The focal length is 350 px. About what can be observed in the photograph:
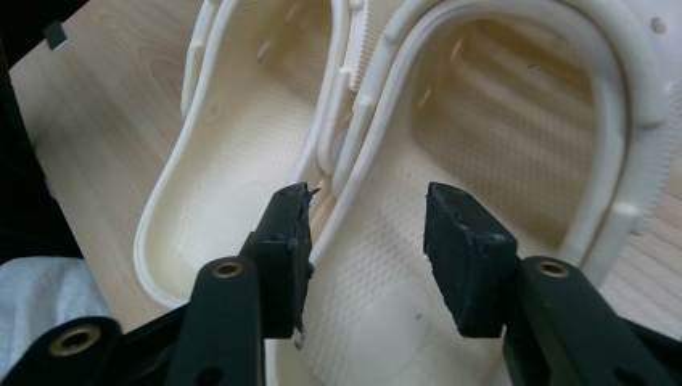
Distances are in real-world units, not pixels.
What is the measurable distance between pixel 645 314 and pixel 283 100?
198 millimetres

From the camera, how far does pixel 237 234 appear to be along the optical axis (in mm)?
180

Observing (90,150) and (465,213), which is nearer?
(465,213)

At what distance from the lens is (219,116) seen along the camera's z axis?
18.5cm

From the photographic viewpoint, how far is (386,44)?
0.109m

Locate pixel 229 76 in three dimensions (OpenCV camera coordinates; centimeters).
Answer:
(-5.8, -6.0, 18.1)

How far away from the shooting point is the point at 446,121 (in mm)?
191

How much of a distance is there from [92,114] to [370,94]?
0.287 m

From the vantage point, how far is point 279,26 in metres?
0.206

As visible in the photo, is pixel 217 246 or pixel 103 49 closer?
pixel 217 246

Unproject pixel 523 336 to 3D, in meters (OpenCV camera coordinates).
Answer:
(0.036, 0.029, 0.069)

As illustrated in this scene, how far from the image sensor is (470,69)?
0.192 metres

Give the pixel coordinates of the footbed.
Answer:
(499, 103)

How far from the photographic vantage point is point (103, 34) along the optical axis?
34.5 cm

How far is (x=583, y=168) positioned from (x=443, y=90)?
78mm

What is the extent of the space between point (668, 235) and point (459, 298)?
0.127 meters

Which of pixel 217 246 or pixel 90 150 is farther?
pixel 90 150

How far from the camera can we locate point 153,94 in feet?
0.928
